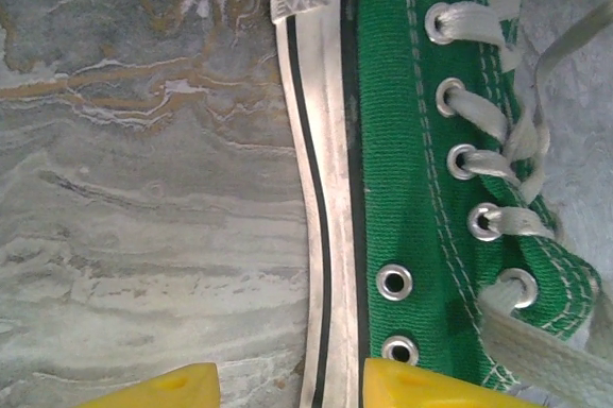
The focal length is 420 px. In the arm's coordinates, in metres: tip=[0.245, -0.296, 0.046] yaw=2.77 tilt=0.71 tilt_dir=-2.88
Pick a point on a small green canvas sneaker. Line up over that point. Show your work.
Small green canvas sneaker: pixel (442, 270)
Spot straight below the gripper: (225, 345)
Error right in the image ≈ 0.039 m
Error up in the image ≈ 0.023 m
Image right, in the arm's axes = (cos(yaw), sin(yaw)) = (cos(2.77), sin(2.77)) = (-0.932, 0.363)
Image up, in the arm's axes = (-sin(yaw), cos(yaw)) = (-0.363, -0.932)
Move = error right × image right + error up × image up = 0.039 × (-0.932, 0.363) + 0.023 × (-0.363, -0.932) = (-0.045, -0.007) m
New position = tip + move = (0.245, -0.296) + (-0.045, -0.007) = (0.200, -0.303) m
Distance to move = √((-0.045)² + (-0.007)²) = 0.046 m
Already lined up (within 0.02 m)? 0.046 ≥ 0.02, so no
